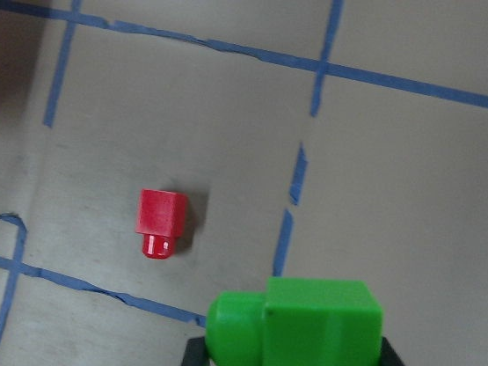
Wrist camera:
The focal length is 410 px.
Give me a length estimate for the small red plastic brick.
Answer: 2.2 inches.
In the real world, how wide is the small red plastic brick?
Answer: 1.5 inches.
